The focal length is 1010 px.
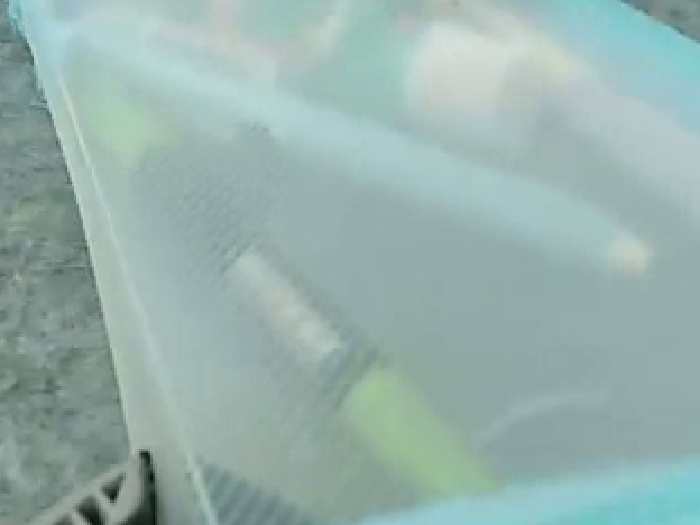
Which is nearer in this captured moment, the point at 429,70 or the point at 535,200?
the point at 535,200

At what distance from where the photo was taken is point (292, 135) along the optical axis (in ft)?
0.736

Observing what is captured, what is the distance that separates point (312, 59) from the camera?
251mm

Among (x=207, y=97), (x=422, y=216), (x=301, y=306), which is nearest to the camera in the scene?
(x=301, y=306)

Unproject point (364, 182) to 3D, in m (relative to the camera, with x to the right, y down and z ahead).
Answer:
(0.003, -0.016, 0.214)

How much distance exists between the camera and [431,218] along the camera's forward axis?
20.9 centimetres

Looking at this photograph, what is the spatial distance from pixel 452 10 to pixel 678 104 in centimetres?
6.1

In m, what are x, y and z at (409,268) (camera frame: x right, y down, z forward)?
(0.011, 0.001, 0.197)

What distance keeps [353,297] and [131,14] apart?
0.354ft

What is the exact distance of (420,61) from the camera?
0.838 feet

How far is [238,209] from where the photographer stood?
0.202 metres

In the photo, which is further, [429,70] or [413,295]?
[429,70]

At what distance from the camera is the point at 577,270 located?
20.4 cm

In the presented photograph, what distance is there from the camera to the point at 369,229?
0.667 ft

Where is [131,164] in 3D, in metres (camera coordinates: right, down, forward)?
(-0.045, -0.020, 0.209)

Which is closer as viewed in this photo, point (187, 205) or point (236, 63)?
point (187, 205)

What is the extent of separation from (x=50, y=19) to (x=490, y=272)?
0.127m

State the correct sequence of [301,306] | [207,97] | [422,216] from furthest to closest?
[207,97] → [422,216] → [301,306]

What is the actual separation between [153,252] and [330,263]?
34 mm

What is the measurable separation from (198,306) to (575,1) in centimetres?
15.3

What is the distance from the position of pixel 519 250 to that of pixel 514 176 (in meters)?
0.023

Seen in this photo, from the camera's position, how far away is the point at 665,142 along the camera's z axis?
9.61 inches

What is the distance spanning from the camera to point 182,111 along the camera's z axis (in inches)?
8.94
